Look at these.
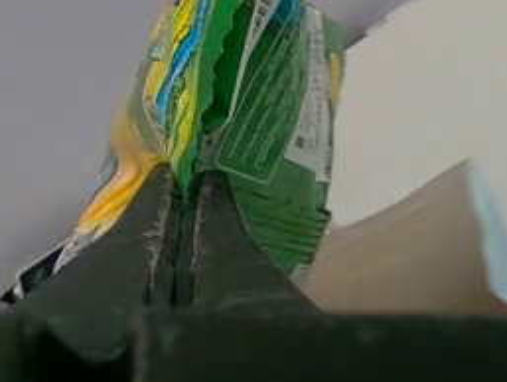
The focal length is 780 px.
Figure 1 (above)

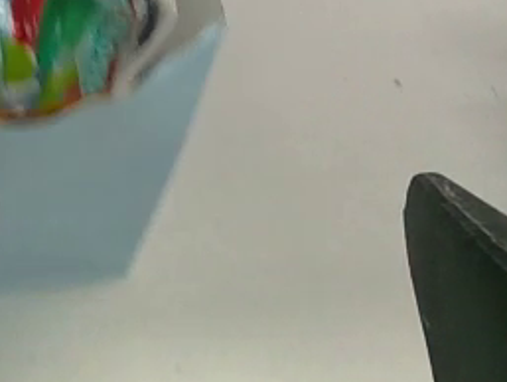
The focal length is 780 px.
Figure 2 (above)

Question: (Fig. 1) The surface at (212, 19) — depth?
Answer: 5.0 inches

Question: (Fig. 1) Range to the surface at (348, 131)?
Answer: 26.5 inches

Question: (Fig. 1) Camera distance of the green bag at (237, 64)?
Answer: 5.2 inches

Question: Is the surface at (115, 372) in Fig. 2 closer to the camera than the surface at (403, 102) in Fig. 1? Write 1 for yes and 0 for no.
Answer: 1

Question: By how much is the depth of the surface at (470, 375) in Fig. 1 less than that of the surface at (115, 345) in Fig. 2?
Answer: 19.2 inches

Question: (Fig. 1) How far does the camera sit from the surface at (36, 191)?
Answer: 27.6 inches

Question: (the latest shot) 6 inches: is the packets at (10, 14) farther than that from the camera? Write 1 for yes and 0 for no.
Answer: 1

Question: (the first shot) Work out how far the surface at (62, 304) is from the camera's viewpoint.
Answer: 3.3 inches

